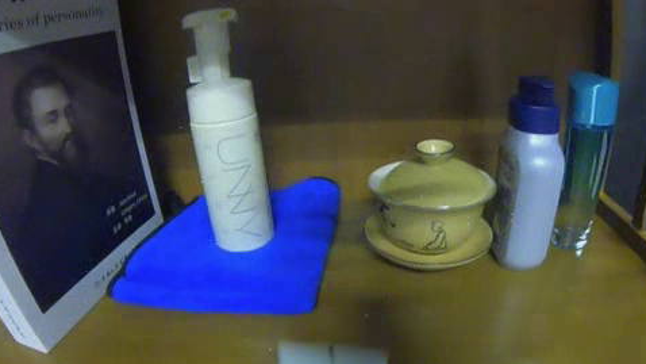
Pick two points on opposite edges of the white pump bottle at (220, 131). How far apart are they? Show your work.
True size ≈ 4.4 cm
Edges: (191, 136), (258, 125)
Size in pixels = √((258 − 191)² + (136 − 125)²) = 68 px
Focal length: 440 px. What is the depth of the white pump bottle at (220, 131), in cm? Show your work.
Depth = focal length × true size ÷ size in pixels = 440 × 4.4 ÷ 68 = 28.5 cm
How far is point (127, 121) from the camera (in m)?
0.30
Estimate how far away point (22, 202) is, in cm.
21.5
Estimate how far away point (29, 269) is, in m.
0.22
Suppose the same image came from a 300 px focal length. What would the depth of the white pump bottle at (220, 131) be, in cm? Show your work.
Depth = focal length × true size ÷ size in pixels = 300 × 4.4 ÷ 68 = 19.4 cm
